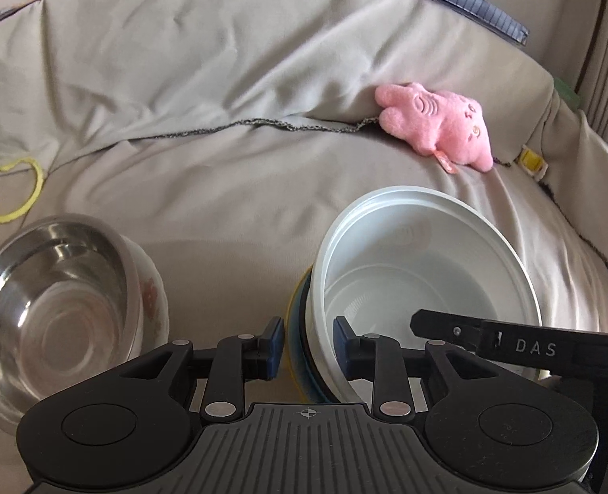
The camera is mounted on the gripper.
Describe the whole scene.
A black gripper reaches over a surface covered in beige fabric, with a stack of bowls topped by a white one in front of it. A shiny metal bowl sits on the left with another bowl beneath it, and a pink plush toy lies toward the back. Part of a yellow loop is visible at the left edge.
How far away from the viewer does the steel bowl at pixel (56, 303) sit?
about 7.3 in
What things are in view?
Bowls, a pink plush toy, a yellow loop, beige fabric, a black gripper
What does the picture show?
It shows a black gripper above stacked bowls and a pink plush toy on beige fabric.
